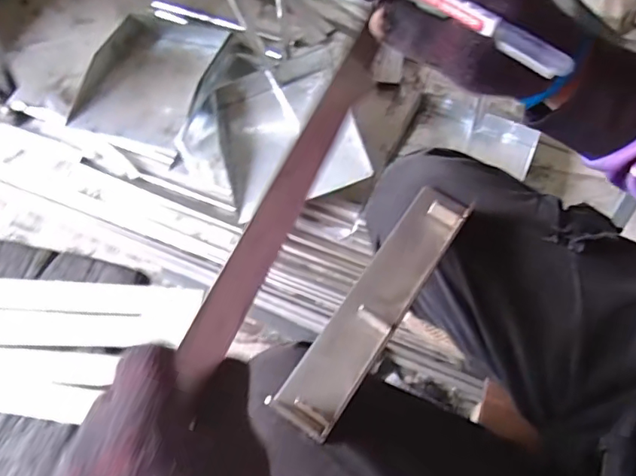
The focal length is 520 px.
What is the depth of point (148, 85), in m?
1.101
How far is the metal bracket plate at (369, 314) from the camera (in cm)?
37.7
